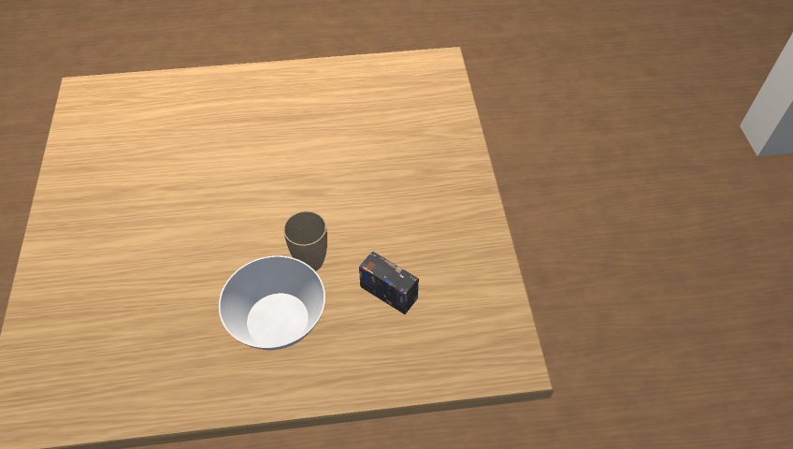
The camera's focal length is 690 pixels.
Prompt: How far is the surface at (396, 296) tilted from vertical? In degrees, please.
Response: 0

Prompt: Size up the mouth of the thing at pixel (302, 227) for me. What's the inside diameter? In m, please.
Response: 0.06

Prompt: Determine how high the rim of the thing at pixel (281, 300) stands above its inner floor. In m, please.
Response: 0.06

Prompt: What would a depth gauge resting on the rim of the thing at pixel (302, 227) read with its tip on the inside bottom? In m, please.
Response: 0.09

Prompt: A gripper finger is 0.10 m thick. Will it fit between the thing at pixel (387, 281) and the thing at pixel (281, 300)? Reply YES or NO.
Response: NO

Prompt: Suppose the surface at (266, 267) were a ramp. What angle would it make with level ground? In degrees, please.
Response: 67

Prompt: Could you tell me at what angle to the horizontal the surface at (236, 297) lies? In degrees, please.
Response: 64

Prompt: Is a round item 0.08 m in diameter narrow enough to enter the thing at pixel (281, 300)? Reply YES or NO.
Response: YES

